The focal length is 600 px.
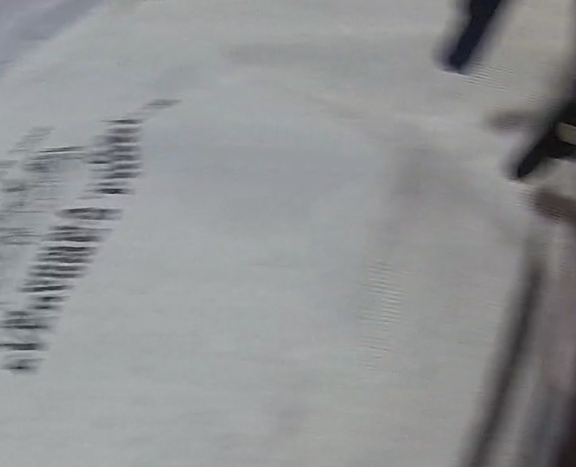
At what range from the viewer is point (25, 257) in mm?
358

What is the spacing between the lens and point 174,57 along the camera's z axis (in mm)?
411

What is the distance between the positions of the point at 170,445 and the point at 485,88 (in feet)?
0.730

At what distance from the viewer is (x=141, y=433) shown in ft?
0.789

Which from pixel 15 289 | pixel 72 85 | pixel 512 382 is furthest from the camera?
pixel 72 85

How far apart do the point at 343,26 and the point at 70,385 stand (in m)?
0.259

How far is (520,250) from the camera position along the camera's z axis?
21.6 cm

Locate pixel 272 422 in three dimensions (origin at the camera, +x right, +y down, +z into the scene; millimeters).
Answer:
(-5, 72, 220)

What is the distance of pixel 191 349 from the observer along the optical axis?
0.257m

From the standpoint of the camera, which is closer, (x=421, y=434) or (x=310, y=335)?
(x=421, y=434)

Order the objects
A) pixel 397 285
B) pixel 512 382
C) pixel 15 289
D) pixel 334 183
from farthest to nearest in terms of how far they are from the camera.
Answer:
1. pixel 15 289
2. pixel 334 183
3. pixel 397 285
4. pixel 512 382

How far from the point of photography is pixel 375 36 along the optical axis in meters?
0.334

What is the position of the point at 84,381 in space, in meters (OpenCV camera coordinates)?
(-0.099, 0.071, 0.274)

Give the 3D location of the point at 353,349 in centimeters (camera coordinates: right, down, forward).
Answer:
(2.5, 4.3, 22.4)

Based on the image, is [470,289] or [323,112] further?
[323,112]

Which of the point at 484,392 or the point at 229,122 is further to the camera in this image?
the point at 229,122

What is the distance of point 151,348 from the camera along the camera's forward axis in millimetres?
268

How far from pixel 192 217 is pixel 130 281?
0.153ft

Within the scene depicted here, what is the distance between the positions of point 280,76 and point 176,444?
0.220m

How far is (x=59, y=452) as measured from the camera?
25.3 centimetres

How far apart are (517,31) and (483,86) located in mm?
51

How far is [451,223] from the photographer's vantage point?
0.778 feet

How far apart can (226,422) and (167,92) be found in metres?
0.245
